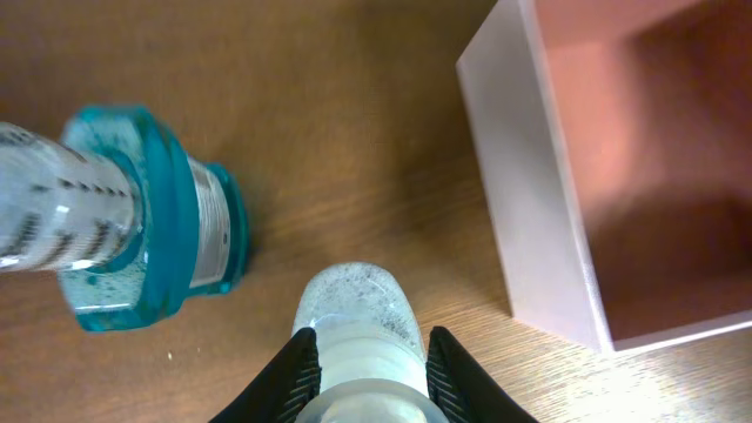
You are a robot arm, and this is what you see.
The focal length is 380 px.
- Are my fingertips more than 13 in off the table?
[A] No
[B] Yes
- A
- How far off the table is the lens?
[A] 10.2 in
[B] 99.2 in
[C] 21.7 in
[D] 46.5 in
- A
